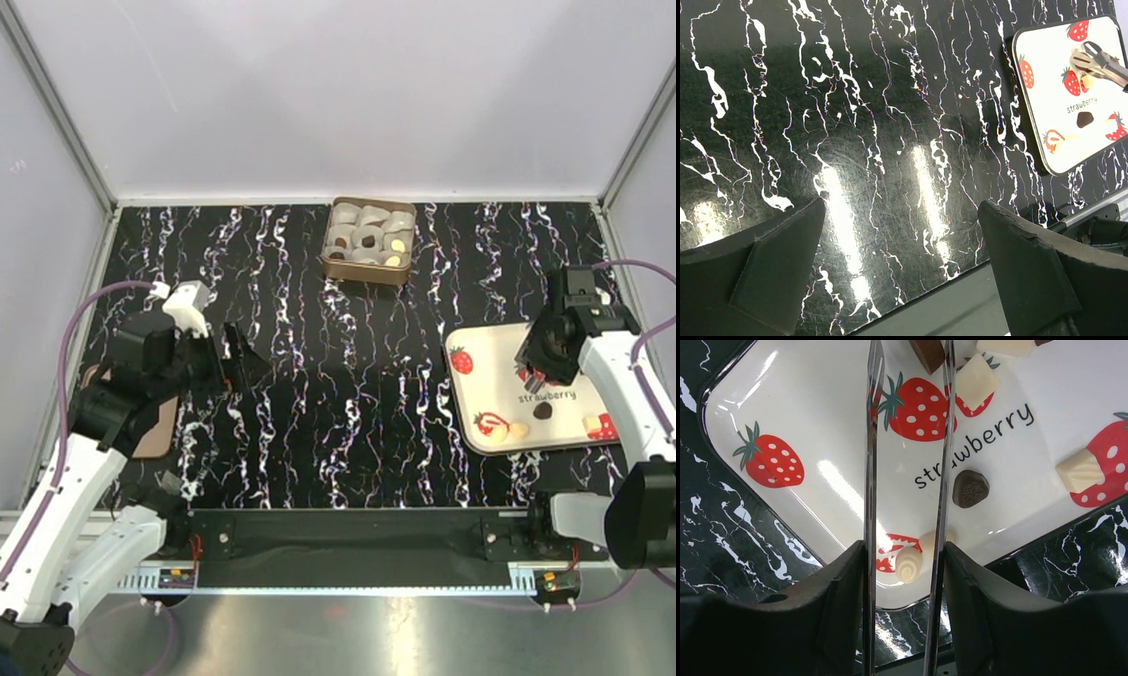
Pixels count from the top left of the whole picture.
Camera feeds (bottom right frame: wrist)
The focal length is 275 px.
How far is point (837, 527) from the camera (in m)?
0.266
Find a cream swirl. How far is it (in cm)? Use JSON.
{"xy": [909, 564], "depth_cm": 27.0}
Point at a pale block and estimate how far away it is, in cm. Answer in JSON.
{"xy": [1079, 471], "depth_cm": 21.3}
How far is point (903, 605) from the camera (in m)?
0.285
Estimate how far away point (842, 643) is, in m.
0.092
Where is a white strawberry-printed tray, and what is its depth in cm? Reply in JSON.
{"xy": [813, 389], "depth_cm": 21.5}
